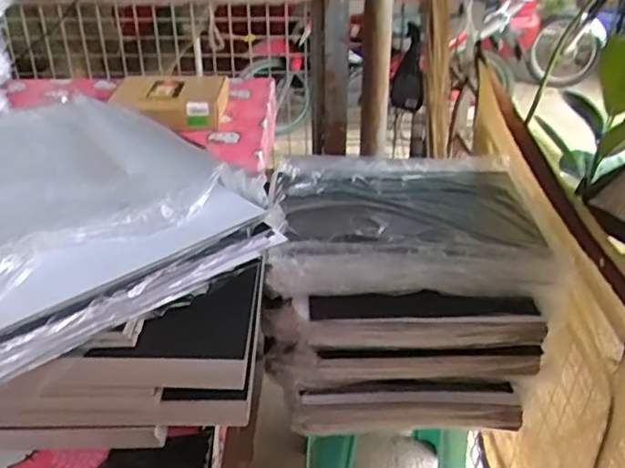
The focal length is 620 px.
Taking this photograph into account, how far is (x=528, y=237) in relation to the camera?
1.190 m

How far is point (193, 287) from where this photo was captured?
651mm

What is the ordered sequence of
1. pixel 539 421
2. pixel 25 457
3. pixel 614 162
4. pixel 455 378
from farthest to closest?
pixel 614 162, pixel 539 421, pixel 455 378, pixel 25 457

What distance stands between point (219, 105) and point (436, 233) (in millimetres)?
792

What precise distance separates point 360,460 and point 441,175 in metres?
0.978

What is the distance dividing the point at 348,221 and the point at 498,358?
1.229 ft

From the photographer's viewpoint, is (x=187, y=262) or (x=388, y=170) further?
(x=388, y=170)

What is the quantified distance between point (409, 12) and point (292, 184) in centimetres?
92.9

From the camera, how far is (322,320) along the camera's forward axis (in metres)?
1.013

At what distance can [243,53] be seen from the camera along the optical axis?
1936 millimetres

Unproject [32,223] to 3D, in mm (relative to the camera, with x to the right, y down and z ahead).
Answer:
(-300, -11, 660)

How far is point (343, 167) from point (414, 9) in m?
0.829

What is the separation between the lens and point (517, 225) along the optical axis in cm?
121.4

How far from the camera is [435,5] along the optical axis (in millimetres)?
1948

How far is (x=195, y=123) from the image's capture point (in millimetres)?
1546

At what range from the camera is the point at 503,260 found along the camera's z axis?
1089mm

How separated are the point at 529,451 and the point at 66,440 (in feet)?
3.419

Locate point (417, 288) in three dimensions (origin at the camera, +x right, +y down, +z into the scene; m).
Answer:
(0.184, 0.095, 1.080)

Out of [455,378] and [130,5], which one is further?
[130,5]

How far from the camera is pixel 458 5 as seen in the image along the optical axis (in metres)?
1.981

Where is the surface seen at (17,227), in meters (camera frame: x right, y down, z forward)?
(-0.316, -0.007, 0.662)

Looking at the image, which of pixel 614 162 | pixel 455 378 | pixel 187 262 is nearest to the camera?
pixel 187 262

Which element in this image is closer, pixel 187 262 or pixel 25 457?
pixel 187 262
